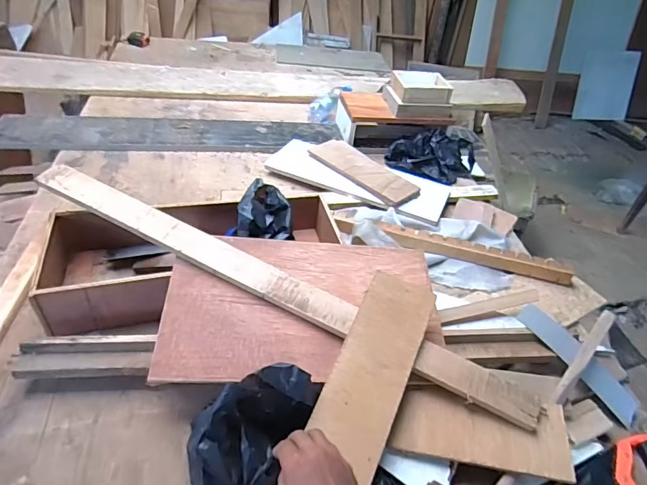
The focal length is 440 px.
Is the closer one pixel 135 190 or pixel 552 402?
pixel 552 402

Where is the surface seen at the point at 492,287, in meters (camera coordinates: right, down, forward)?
(0.385, 0.102, 0.981)

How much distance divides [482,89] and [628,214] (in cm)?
131.9

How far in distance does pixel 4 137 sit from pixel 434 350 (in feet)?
4.172

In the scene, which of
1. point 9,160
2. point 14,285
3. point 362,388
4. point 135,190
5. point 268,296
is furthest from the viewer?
point 9,160

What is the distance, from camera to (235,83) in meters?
1.638

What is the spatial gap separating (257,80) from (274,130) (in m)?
0.337

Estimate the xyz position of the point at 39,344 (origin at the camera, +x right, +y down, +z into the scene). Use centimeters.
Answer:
(-45.1, 16.1, 72.5)

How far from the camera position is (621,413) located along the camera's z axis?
2.537 feet

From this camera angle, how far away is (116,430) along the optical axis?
696mm

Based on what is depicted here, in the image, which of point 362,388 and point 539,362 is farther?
point 539,362

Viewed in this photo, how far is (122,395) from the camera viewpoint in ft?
2.430

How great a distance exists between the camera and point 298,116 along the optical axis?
157.2cm

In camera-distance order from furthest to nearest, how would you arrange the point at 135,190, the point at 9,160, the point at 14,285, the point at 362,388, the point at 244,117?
the point at 9,160
the point at 244,117
the point at 135,190
the point at 14,285
the point at 362,388

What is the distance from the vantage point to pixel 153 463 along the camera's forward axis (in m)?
0.664

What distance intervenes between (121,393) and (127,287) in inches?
6.94

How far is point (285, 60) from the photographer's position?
1.985 meters

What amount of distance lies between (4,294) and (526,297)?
1.015 meters

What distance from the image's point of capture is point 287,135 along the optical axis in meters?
1.424

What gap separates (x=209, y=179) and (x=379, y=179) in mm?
471

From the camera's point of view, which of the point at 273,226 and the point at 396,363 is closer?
the point at 396,363

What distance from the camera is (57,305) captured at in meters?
0.758

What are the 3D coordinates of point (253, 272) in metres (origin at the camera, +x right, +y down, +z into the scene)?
(-0.121, 0.052, 0.778)
